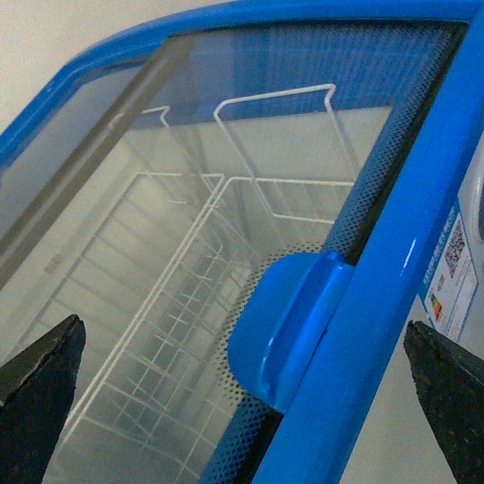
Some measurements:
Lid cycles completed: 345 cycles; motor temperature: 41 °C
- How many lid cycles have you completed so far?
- You have completed 345 lid cycles.
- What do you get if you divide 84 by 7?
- It is 12.
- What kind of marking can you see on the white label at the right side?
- The label has a square black-and-white code printed on it.
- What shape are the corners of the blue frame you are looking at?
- The corners of the blue frame are rounded.
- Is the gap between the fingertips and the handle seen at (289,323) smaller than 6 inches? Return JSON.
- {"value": true}
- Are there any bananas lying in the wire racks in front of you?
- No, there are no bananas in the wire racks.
